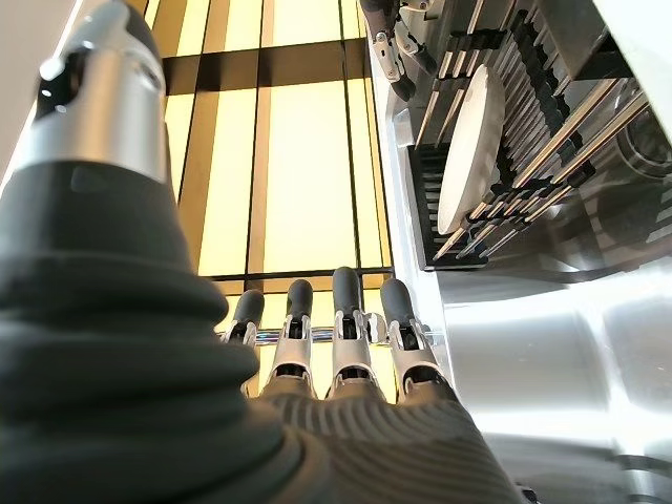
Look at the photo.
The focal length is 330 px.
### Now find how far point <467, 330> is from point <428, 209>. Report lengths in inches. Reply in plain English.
Taking depth into account, point <428, 209> and point <467, 330> are 6.4 inches apart.

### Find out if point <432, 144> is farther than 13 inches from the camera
Yes.

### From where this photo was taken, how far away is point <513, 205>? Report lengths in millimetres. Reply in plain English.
The camera is separated from point <513, 205> by 305 millimetres.

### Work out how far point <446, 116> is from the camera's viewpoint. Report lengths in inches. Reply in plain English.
Looking through the camera, point <446, 116> is about 18.5 inches away.

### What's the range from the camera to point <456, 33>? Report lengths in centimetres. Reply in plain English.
Relative to the camera, point <456, 33> sits at a depth of 36.1 centimetres.

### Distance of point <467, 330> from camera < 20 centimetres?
No.

